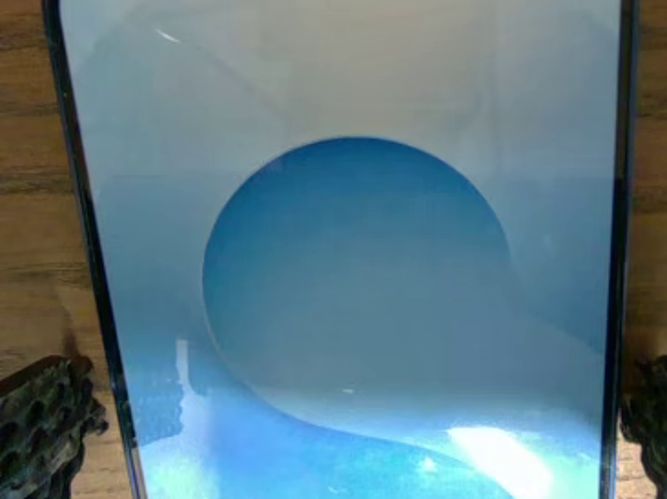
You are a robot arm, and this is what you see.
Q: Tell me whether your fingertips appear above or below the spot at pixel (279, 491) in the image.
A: Above.
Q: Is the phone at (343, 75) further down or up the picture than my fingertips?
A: Up.
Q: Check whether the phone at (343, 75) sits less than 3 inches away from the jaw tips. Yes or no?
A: Yes.
